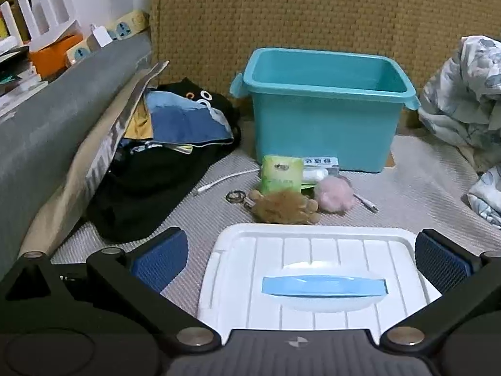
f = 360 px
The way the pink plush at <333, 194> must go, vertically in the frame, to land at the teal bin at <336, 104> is up.
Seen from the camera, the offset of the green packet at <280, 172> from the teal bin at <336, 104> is 3.1 inches to the left, 3.7 inches down and 1.8 inches back.
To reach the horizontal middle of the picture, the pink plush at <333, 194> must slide left.
